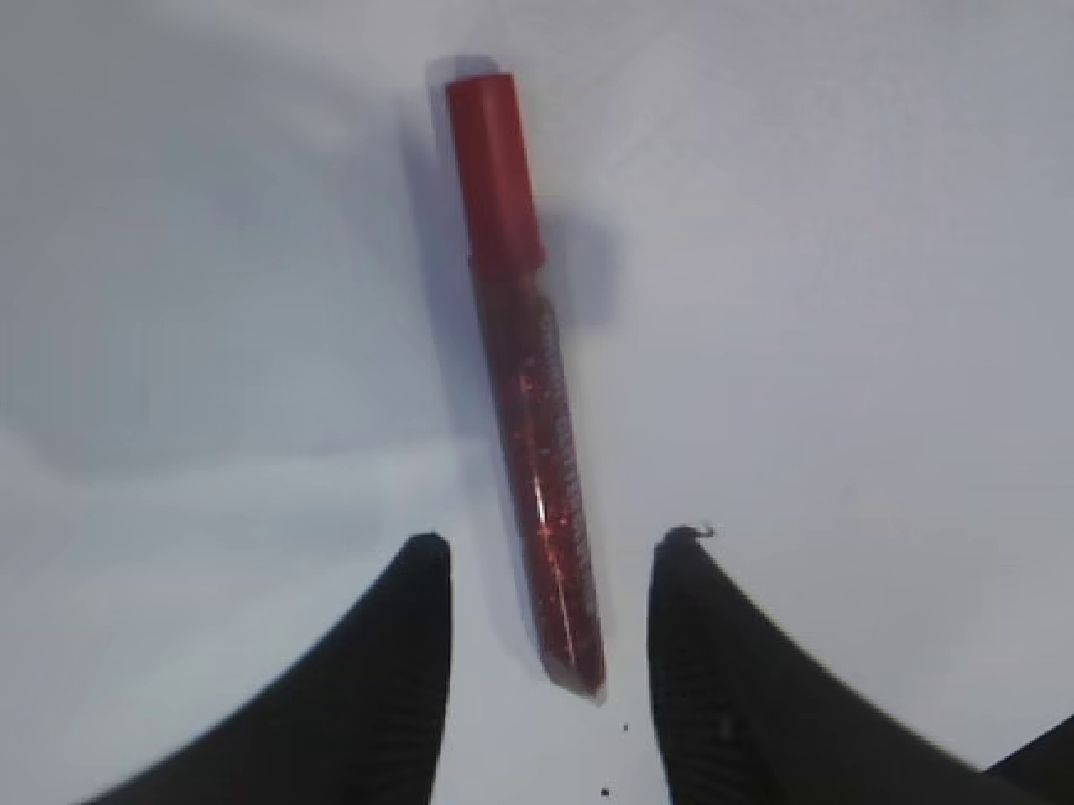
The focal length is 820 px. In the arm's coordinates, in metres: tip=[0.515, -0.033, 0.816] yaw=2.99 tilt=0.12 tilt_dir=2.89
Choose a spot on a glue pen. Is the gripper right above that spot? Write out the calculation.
Glue pen: at (529, 436)
Spot straight below the gripper: (523, 460)
Error right in the image ≈ 0.001 m
Error up in the image ≈ 0.005 m
Image right, in the arm's axes = (cos(yaw), sin(yaw)) = (cos(2.99), sin(2.99)) = (-0.989, 0.151)
Image up, in the arm's axes = (-sin(yaw), cos(yaw)) = (-0.151, -0.989)
Move = error right * image right + error up * image up = 0.001 * (-0.989, 0.151) + 0.005 * (-0.151, -0.989) = (-0.002, -0.005) m
Goal = tip + move = (0.515, -0.033) + (-0.002, -0.005) = (0.513, -0.038) m
Distance to move = sqrt((-0.002)^2 + (-0.005)^2) = 0.005 m
Lined up (within 0.02 m)? 0.005 < 0.02, so yes
